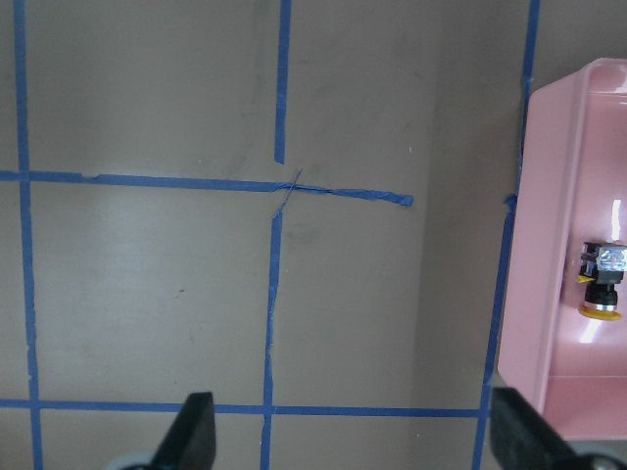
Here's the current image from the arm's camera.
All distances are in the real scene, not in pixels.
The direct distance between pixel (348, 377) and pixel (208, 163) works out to 0.266 m.
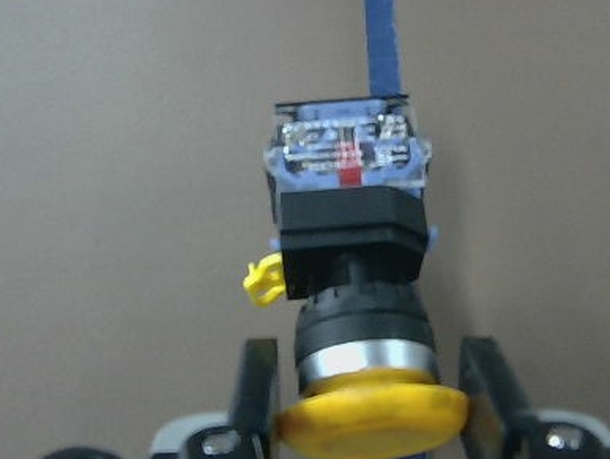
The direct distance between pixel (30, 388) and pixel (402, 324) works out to 0.091 m.
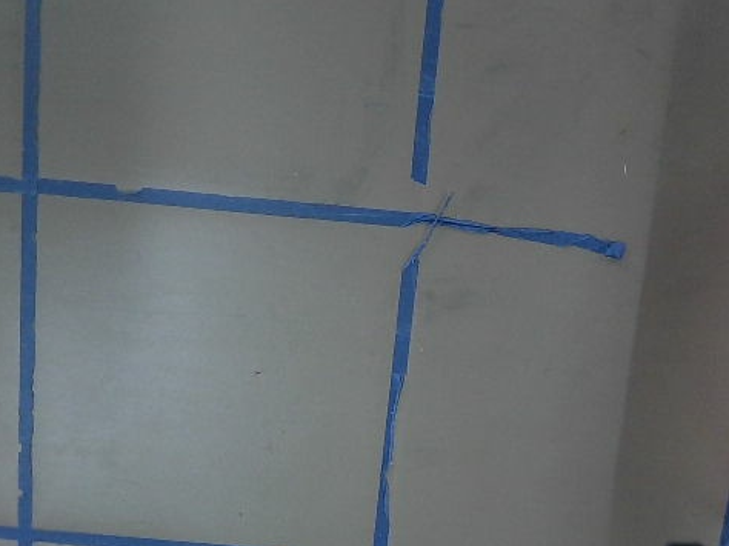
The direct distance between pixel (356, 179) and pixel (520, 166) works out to 0.103 m.
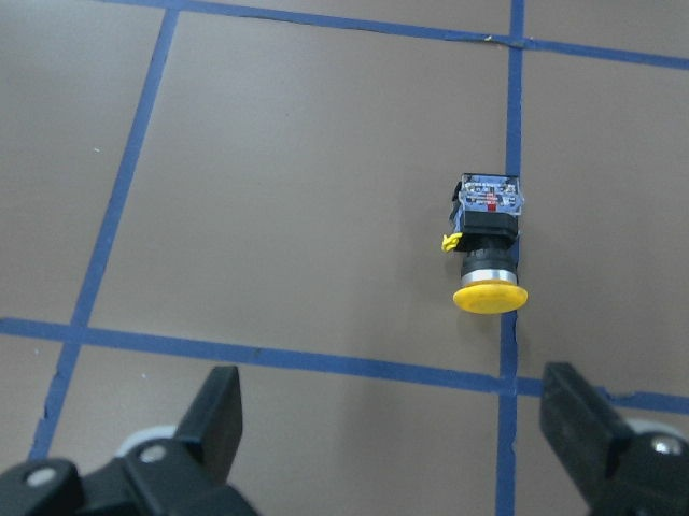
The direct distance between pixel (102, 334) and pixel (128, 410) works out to 0.044 m.
